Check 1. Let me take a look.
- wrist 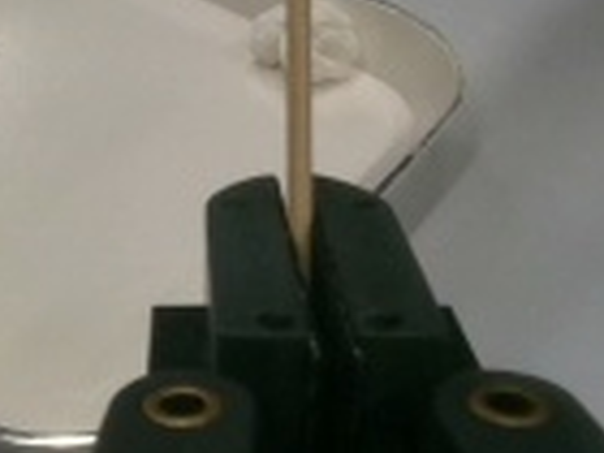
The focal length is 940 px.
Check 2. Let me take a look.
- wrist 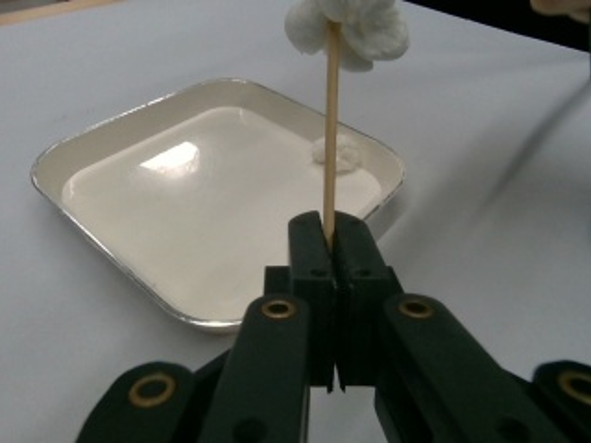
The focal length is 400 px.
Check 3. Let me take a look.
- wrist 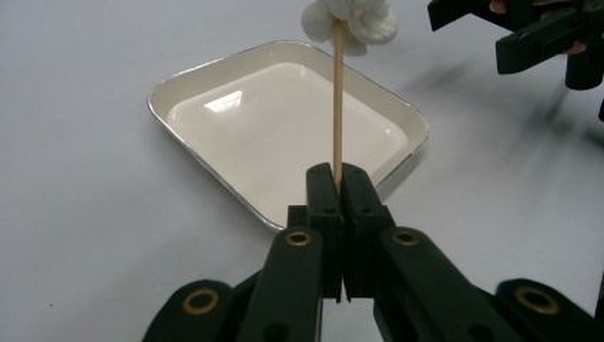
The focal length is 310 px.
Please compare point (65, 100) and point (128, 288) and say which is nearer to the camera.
Point (128, 288).
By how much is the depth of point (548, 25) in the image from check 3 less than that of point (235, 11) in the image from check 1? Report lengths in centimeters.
8.3 centimeters.
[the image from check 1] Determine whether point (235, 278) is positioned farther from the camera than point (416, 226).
No.
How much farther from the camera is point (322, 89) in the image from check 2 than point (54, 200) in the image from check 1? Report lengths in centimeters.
11.0 centimeters.
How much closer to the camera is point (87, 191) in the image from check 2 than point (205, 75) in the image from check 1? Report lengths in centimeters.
3.3 centimeters.
